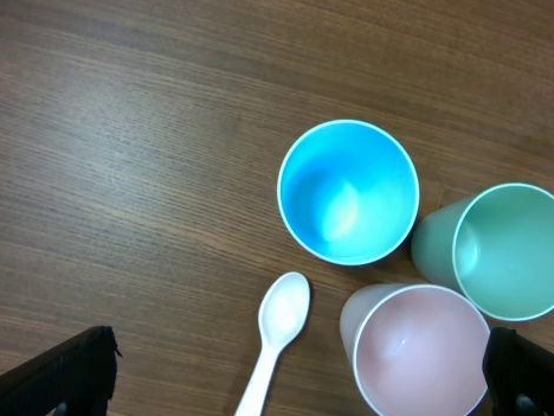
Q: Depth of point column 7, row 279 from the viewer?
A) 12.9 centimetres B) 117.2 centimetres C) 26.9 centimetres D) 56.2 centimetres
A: C)
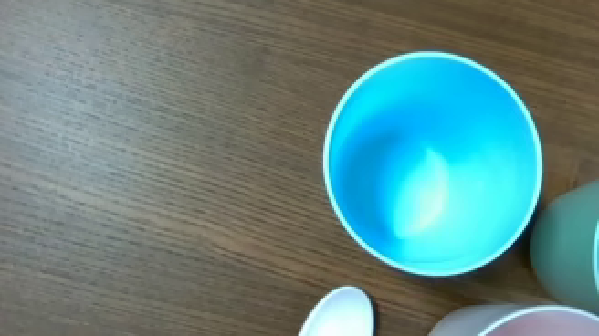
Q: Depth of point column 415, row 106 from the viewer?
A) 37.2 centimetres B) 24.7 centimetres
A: B)
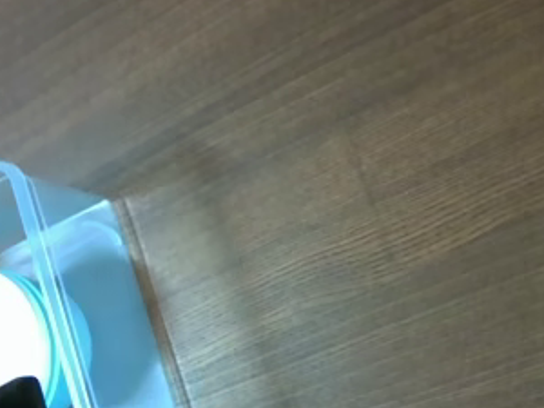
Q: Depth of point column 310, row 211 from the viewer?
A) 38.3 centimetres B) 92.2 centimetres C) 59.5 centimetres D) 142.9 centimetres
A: A)
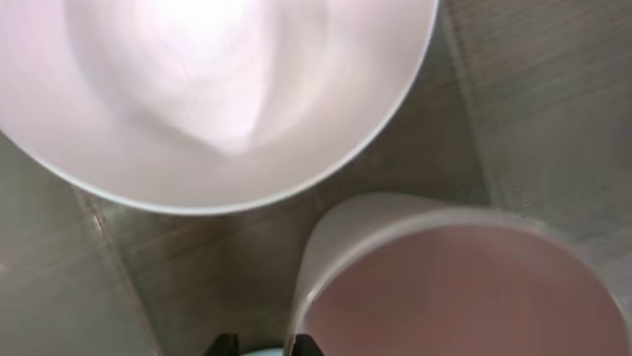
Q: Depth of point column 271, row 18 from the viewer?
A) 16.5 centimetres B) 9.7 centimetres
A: A)
